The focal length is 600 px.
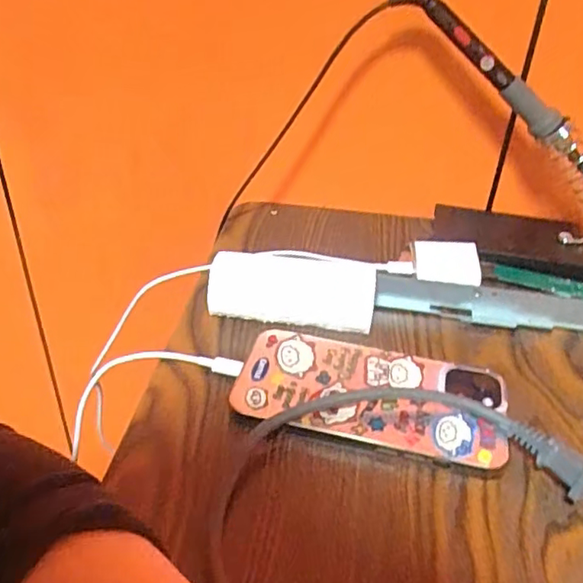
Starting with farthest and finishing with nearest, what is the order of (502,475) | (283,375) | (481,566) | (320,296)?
(320,296) → (283,375) → (502,475) → (481,566)

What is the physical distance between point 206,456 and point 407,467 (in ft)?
0.327

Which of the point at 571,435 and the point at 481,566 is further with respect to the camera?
the point at 571,435

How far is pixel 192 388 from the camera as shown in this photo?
337 millimetres

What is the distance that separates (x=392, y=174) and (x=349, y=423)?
292mm

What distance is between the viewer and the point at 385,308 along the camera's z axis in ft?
1.318

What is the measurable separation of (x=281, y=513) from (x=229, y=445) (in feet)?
0.142

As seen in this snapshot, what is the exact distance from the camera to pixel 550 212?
46.3cm

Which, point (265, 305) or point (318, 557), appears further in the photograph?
point (265, 305)

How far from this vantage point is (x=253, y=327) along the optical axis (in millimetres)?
379

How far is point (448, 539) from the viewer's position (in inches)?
10.57

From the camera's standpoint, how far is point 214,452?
11.62 inches

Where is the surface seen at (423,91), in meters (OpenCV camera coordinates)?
(0.103, -0.155, 0.465)

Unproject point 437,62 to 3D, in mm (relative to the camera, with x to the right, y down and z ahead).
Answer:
(107, -168, 438)

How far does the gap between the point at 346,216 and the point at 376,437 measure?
239 mm

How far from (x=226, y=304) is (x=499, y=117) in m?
0.291

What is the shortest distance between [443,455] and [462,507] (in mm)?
26

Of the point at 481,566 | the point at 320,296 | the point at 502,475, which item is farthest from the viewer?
the point at 320,296

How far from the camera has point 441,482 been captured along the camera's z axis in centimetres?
29.2

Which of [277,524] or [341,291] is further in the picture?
[341,291]

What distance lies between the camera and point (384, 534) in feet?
0.885

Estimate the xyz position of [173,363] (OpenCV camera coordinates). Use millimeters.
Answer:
(-70, 43, 353)

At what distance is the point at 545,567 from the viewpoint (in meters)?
0.259
